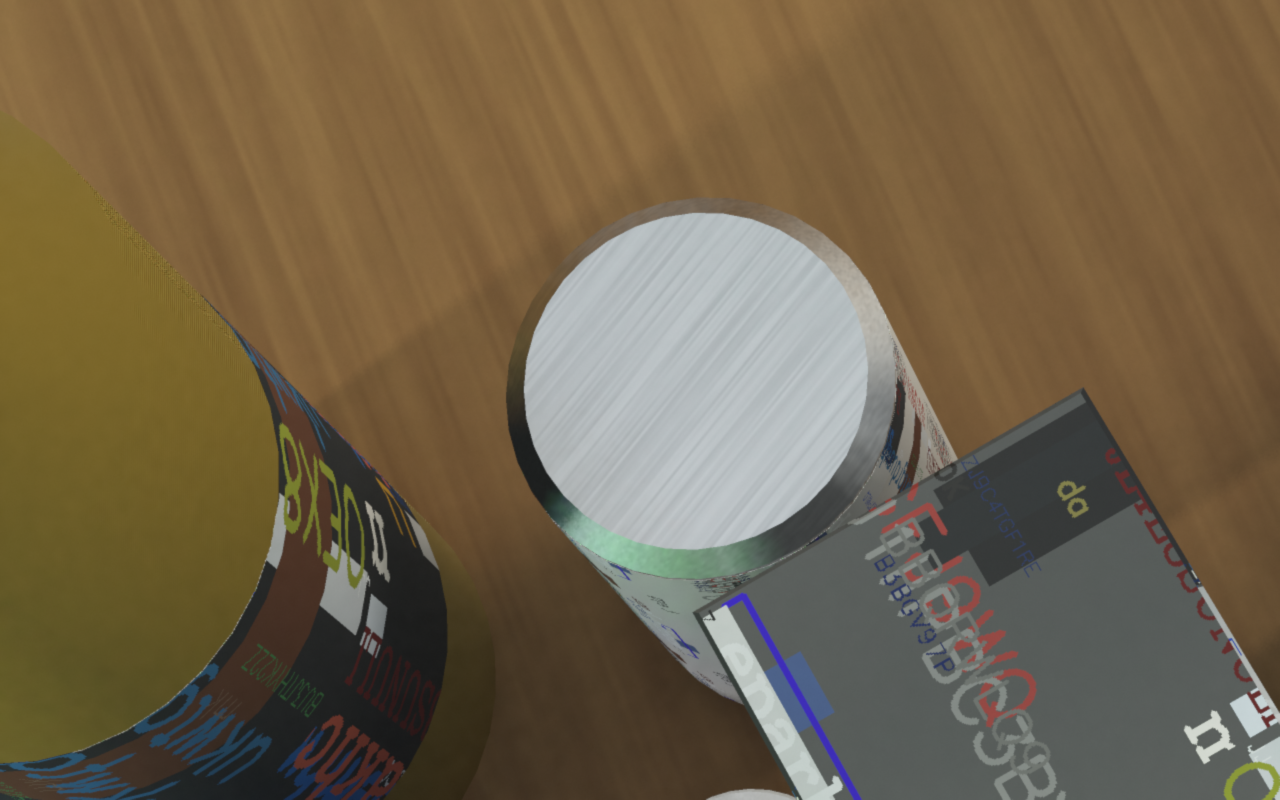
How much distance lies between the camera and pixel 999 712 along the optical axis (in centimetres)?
61.8

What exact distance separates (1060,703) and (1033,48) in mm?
280

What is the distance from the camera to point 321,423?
2.521 ft

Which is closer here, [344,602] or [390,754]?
[344,602]

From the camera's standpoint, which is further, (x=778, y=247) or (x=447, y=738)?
(x=447, y=738)

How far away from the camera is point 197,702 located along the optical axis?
0.717 metres

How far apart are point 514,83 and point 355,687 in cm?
16.7

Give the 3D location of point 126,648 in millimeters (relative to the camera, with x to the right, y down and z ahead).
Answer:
(-78, 38, 680)

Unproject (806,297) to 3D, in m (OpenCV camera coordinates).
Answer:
(0.028, -0.017, 0.740)

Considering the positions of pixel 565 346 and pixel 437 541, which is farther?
pixel 437 541

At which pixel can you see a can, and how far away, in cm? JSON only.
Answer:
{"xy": [710, 405], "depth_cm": 73.8}

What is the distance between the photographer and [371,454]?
0.878 m

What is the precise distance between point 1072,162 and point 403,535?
0.158m

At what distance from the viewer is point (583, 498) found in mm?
738

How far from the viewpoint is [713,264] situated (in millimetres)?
745

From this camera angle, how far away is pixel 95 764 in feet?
2.358

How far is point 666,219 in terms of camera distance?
0.748m

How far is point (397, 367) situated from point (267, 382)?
0.157 m
